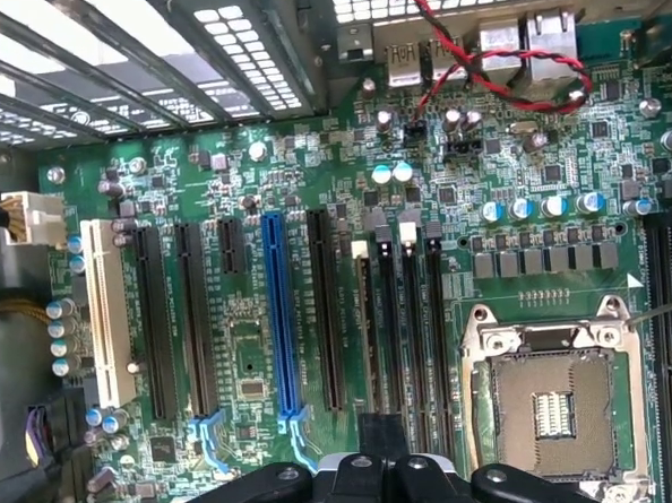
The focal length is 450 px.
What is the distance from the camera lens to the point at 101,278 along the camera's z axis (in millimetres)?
201

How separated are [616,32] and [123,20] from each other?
0.183m

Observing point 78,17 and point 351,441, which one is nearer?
point 78,17

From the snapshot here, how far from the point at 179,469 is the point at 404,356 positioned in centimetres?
12.3

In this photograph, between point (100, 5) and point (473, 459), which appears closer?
point (100, 5)

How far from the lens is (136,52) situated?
0.131 meters

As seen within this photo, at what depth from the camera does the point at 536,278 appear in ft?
0.637

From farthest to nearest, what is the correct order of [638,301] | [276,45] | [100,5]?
[638,301] → [276,45] → [100,5]

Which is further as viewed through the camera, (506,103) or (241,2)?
(506,103)

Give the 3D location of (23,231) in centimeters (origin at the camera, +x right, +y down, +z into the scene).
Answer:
(-13.5, -0.9, 19.2)

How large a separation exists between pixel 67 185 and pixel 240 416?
0.458 ft

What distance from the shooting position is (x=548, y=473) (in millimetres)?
193

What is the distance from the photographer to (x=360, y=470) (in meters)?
0.094

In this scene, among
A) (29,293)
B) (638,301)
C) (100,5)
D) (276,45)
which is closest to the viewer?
(100,5)

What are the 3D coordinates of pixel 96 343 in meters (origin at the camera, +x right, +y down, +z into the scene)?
(-0.108, 0.041, 0.201)

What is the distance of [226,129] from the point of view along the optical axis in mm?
208

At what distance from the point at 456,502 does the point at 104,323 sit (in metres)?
0.175

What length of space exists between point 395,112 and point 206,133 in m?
0.088

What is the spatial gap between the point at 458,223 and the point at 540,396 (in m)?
0.085

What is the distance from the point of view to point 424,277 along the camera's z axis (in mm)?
198

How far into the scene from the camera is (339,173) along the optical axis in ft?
0.666

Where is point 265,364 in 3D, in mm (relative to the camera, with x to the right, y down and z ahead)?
(-33, 53, 209)

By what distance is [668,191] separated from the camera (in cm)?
18.1
